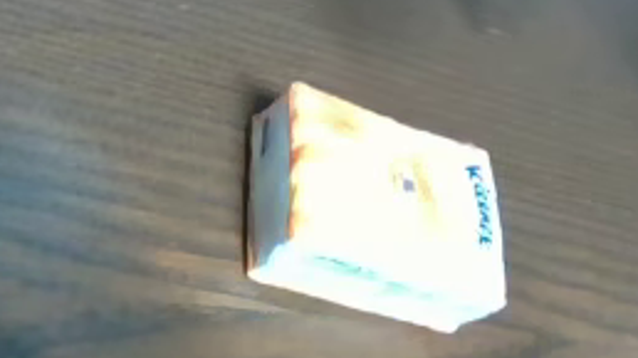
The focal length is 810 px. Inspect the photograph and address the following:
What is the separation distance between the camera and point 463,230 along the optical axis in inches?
9.30

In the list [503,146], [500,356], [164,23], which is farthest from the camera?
[503,146]

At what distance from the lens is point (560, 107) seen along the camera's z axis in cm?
34.5

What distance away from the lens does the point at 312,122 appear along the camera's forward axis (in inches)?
8.65

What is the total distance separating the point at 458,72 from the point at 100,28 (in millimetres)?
145

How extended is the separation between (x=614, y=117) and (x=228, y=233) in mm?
210

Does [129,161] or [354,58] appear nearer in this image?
[129,161]

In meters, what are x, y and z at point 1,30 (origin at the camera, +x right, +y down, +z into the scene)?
(-0.085, -0.040, 0.205)

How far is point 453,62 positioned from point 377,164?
0.339 ft

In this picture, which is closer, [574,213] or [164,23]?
[164,23]

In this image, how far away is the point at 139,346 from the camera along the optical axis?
19.1 cm

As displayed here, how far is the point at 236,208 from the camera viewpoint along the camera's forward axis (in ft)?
0.746

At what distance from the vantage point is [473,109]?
0.312m

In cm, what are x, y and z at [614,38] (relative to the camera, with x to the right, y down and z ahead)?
(12.9, -6.3, 39.5)

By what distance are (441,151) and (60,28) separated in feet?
0.375

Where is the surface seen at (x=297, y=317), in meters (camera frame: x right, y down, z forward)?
(-0.006, 0.038, 0.224)

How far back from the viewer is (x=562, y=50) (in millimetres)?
365

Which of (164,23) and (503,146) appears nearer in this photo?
(164,23)

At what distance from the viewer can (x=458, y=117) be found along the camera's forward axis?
0.304 metres

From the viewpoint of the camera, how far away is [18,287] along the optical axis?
17.8 cm

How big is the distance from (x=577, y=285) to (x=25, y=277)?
20.1 cm

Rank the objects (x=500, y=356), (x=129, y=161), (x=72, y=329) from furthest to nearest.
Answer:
(x=500, y=356), (x=129, y=161), (x=72, y=329)

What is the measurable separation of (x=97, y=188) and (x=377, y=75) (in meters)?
0.121
